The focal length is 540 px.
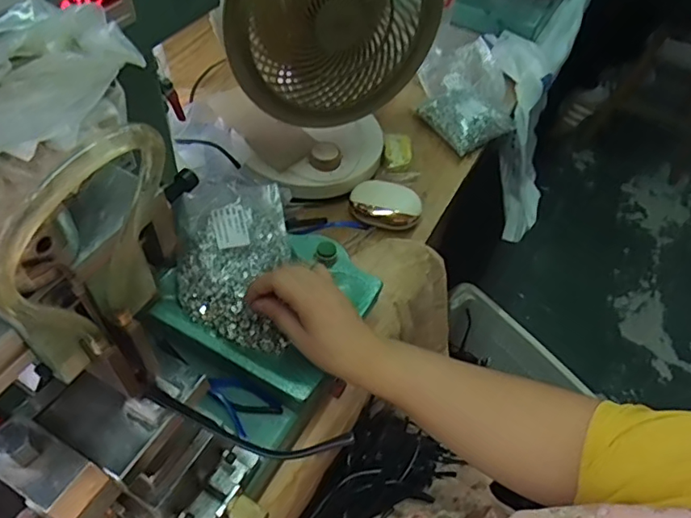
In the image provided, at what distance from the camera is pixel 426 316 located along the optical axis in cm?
69.0

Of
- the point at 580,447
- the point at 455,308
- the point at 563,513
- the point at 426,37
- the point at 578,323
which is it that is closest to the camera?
the point at 563,513

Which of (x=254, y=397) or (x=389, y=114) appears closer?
(x=254, y=397)

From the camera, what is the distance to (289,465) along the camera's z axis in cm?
48.1

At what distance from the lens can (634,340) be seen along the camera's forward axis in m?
1.55

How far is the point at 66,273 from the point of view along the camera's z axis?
0.24 meters

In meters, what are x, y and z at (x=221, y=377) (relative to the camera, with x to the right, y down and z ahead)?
(-0.112, 0.107, 0.489)

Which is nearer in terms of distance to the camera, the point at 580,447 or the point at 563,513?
the point at 563,513

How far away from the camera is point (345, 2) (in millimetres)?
513

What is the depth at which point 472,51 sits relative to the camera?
856mm

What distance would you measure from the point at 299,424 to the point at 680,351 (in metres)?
1.42

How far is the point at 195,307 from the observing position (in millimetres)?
492

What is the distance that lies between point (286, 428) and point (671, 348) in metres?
1.44

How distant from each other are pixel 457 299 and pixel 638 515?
2.994 feet

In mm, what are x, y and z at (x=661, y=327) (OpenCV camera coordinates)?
(912, 197, 1567)

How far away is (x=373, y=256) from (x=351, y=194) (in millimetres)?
99

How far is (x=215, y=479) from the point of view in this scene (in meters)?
0.40

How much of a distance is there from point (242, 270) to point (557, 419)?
29.5 centimetres

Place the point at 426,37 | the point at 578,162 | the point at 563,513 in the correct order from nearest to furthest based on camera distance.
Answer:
the point at 563,513, the point at 426,37, the point at 578,162

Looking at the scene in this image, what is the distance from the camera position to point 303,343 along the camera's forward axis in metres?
0.45

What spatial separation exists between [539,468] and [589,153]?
1.96 m

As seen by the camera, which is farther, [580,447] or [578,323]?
[578,323]

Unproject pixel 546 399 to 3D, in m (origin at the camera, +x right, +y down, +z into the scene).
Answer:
(0.155, 0.108, 0.417)
